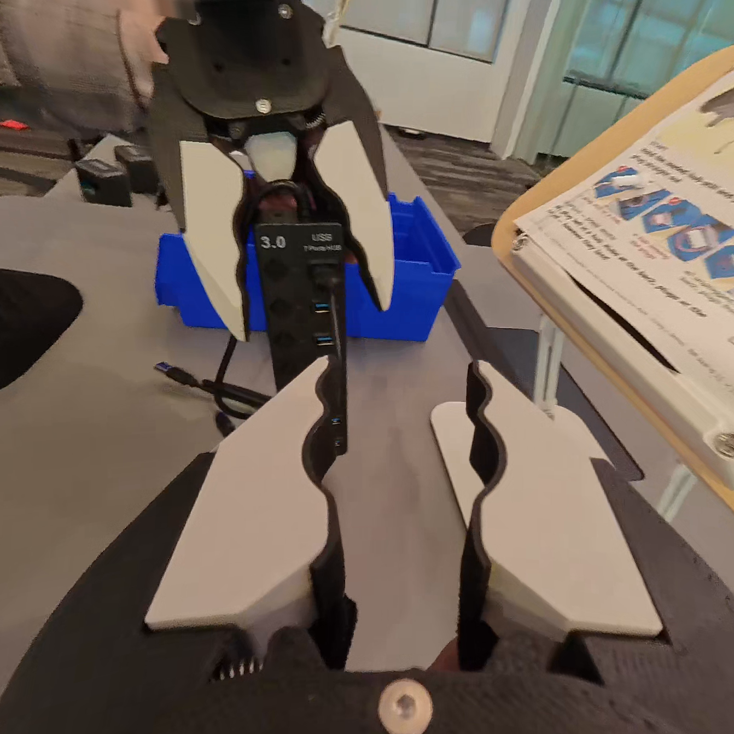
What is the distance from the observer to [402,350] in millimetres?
505

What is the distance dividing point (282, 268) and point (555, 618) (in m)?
0.215

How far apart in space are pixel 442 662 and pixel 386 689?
24.6 centimetres

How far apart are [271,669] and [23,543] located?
0.308m

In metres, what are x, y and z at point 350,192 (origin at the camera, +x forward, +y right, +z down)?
(0.234, -0.006, -0.087)

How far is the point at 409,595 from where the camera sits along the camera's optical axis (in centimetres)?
27.8

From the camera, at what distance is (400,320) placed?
0.495 metres

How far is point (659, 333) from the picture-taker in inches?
8.39

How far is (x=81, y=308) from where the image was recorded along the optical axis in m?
0.480

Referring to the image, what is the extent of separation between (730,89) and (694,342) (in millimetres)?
218

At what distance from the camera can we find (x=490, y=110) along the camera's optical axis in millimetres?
4992

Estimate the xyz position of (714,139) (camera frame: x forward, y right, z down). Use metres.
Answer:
(0.281, 0.228, -0.146)

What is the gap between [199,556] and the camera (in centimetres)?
7.1

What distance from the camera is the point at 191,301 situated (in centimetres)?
45.7

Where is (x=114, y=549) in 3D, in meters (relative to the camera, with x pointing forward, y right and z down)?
(0.073, -0.041, 0.030)

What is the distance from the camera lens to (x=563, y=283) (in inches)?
10.46

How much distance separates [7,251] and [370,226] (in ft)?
1.672
